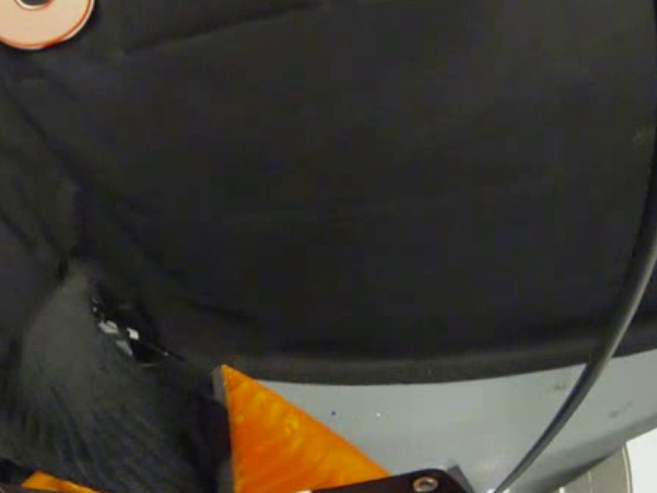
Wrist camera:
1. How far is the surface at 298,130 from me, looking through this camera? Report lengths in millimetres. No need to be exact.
approx. 730 millimeters
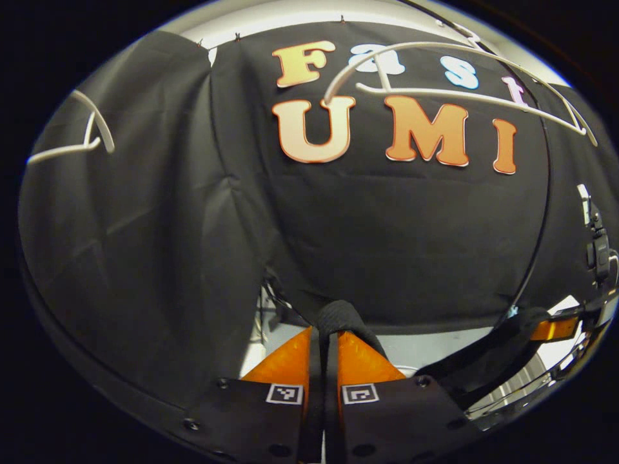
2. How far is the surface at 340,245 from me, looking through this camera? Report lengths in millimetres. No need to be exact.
approx. 972 millimeters
